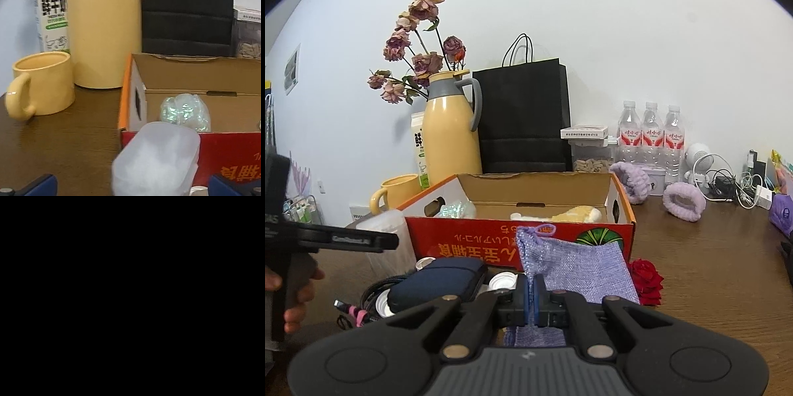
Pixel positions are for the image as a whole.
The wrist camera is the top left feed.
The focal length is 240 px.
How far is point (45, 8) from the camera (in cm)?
44.2
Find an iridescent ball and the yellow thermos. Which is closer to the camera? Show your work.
Iridescent ball: at (184, 111), depth: about 25.9 cm
Yellow thermos: at (105, 24), depth: about 37.5 cm
Compare the depths: 25.9 < 37.5
Answer: iridescent ball
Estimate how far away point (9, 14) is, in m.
0.629
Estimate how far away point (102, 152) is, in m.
0.275
